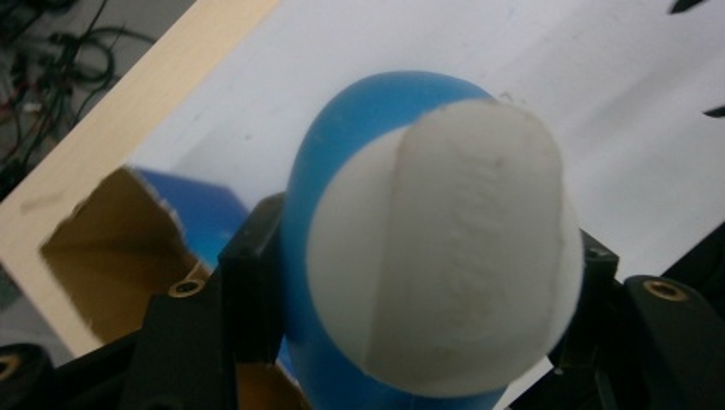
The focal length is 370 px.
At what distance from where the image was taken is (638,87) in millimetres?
381

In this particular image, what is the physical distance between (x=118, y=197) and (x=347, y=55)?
0.887 feet

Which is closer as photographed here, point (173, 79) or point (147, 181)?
point (147, 181)

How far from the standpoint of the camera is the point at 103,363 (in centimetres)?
6.5

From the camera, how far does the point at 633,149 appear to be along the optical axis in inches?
15.00

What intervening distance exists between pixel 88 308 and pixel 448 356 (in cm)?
31.1

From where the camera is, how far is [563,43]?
1.282 ft

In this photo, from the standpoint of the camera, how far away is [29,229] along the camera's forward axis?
1.554ft

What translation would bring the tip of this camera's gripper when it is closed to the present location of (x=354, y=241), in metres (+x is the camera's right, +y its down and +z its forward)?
(-0.011, -0.001, -0.052)

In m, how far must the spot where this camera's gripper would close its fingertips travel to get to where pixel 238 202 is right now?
0.344

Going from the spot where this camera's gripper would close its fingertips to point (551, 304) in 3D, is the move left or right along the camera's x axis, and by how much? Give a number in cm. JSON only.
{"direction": "right", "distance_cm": 2.1}

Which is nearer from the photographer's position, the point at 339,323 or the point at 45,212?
the point at 339,323

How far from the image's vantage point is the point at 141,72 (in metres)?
0.449

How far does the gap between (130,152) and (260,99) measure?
0.576ft

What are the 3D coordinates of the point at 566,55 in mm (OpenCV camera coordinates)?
(216, -159, 390)

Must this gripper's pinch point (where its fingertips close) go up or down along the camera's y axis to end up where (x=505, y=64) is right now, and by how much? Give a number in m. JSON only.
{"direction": "up", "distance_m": 0.159}

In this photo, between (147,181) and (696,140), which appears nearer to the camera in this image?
(147,181)

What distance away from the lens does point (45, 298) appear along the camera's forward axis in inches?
18.53

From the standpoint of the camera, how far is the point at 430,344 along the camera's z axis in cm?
6.0

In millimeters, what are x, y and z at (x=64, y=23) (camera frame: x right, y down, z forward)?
(-992, -606, 1224)

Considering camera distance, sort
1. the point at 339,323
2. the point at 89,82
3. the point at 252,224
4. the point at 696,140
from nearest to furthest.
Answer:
the point at 339,323 < the point at 252,224 < the point at 696,140 < the point at 89,82

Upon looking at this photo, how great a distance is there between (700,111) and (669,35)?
0.085 meters

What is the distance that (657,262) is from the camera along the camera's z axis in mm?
376

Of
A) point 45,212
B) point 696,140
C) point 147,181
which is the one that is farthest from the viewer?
point 45,212

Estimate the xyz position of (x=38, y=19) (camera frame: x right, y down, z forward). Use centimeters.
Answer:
(-108.3, -62.1, 123.4)

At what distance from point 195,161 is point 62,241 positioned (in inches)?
6.73
